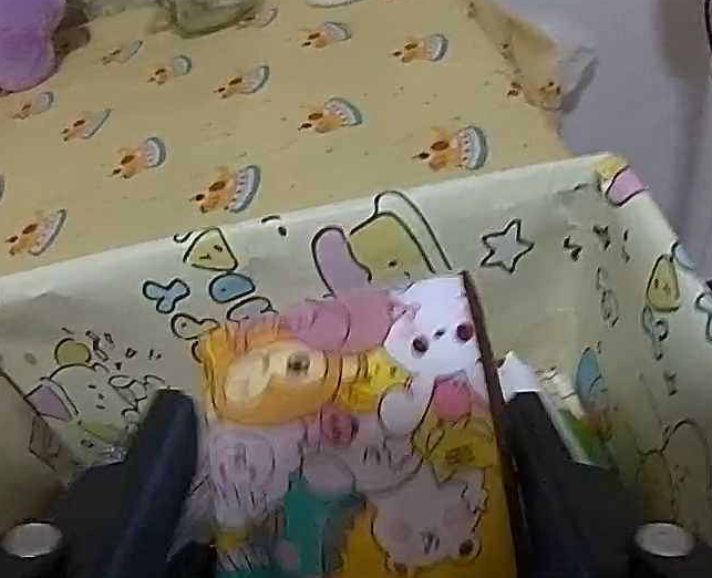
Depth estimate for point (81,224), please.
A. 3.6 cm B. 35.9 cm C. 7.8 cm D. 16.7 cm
B.

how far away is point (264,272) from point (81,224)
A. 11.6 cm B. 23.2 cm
B.

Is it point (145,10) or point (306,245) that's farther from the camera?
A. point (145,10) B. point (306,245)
A.

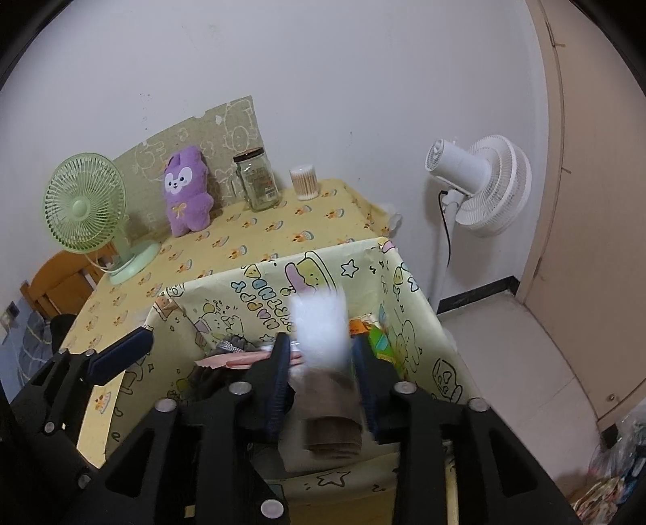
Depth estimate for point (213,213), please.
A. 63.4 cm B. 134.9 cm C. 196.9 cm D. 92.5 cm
A.

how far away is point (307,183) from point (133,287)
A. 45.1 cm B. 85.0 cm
A.

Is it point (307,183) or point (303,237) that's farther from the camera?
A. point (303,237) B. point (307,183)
B.

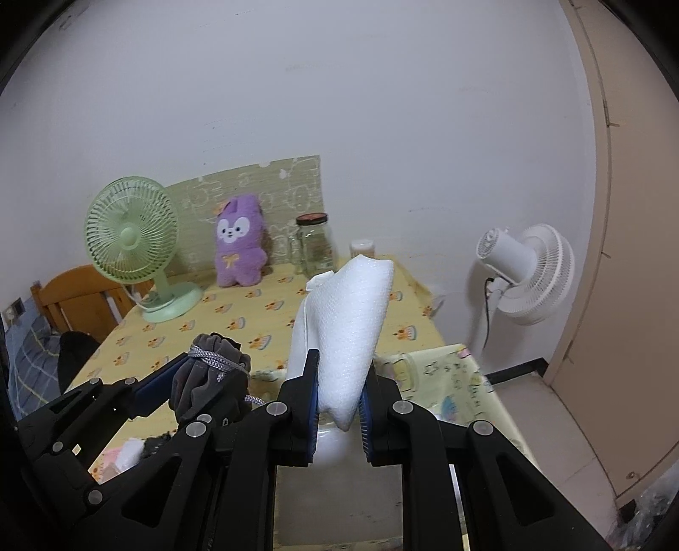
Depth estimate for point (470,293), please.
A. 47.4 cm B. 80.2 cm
B.

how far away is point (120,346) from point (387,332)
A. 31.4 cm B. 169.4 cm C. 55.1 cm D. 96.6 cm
C.

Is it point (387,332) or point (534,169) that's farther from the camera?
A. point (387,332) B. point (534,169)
B.

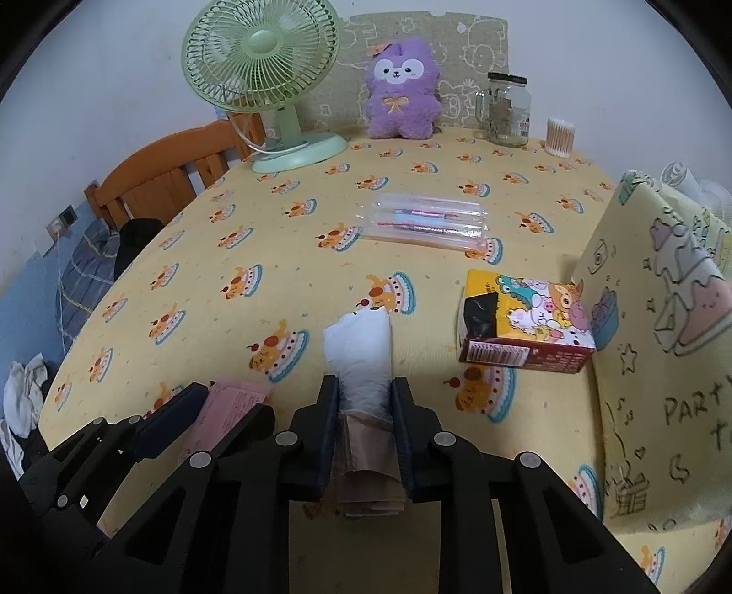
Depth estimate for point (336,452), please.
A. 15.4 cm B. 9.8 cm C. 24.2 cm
B.

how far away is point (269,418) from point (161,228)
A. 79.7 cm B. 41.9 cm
A.

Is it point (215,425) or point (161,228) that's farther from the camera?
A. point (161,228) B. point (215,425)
A.

